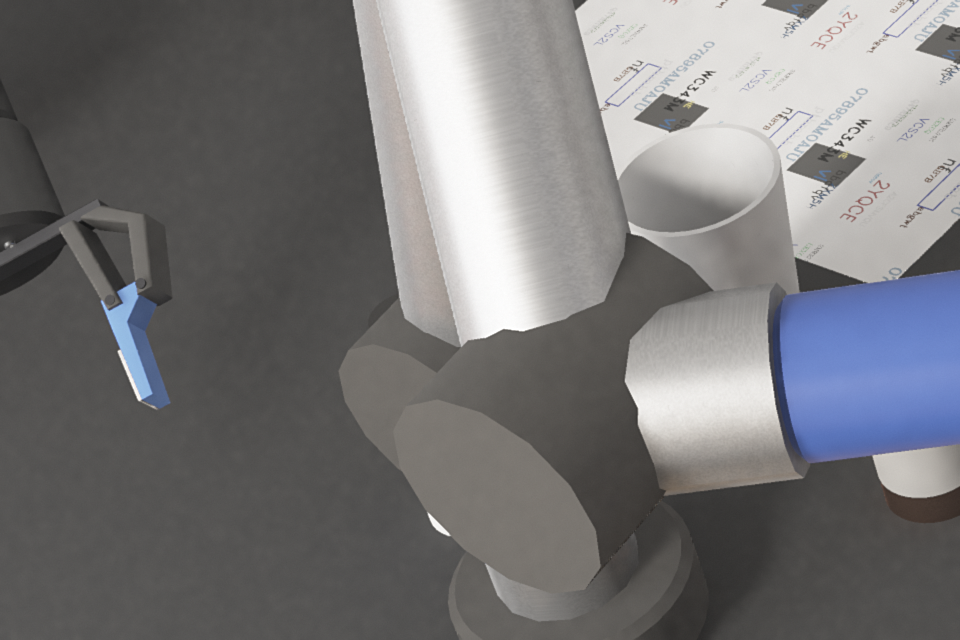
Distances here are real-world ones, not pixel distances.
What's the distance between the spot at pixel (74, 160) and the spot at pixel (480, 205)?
Roughly 0.784 m in a straight line.

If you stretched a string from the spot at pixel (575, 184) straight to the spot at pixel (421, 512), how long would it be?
0.474 m

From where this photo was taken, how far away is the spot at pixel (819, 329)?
1.051 m or so.

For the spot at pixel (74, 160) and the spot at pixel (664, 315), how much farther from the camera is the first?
Estimated 0.758 m.

